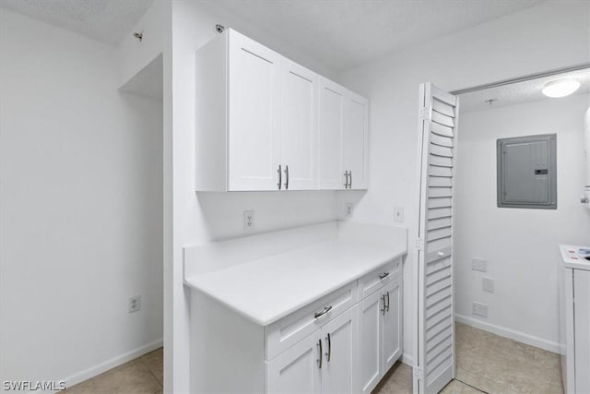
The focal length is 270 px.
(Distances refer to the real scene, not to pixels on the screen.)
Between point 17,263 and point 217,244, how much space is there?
1.30 meters

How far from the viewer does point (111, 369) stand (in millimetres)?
2057

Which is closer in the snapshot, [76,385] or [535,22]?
[535,22]

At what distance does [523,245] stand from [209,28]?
9.09 feet

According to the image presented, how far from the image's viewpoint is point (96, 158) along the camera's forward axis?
199 cm

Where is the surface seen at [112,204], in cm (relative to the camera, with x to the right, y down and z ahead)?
(-143, 6, 209)

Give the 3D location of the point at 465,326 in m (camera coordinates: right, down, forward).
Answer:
(1.52, 1.16, 2.39)

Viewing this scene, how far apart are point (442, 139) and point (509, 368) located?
175cm

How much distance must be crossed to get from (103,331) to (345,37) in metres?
2.87

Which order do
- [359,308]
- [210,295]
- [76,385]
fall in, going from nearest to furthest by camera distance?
1. [210,295]
2. [359,308]
3. [76,385]

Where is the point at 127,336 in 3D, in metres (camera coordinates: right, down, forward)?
(-1.36, 1.13, 2.17)

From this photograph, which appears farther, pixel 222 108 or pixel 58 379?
pixel 58 379

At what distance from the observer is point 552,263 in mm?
2035

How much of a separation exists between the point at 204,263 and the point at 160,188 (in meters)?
1.13

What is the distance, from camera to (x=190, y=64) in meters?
1.49

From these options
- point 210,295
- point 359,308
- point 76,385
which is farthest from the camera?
point 76,385

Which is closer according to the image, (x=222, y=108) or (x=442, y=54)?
(x=222, y=108)

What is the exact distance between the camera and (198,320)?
4.86ft

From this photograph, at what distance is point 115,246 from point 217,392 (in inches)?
55.3

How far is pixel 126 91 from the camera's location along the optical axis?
83.6 inches

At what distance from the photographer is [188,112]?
1497 mm

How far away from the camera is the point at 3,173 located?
163 centimetres

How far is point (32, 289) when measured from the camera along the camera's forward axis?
1.75 meters
